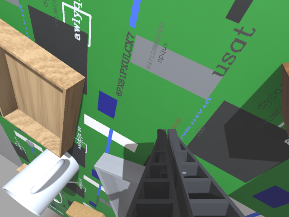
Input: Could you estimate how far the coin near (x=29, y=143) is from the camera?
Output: 38.0 cm or so.
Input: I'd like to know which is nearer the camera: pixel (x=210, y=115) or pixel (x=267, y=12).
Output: Pixel (x=267, y=12) is nearer the lens.
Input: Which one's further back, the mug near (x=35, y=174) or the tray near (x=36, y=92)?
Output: I think the mug.
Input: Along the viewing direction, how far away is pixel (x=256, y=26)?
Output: About 9.4 cm from the camera.
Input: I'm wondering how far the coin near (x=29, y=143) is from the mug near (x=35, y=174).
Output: It's about 13.3 cm.
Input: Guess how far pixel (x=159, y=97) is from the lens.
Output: Looks like 15.2 cm.
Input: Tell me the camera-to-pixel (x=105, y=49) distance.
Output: Around 14.7 cm.
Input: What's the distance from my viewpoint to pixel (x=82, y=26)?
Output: Somewhere near 14.3 cm.
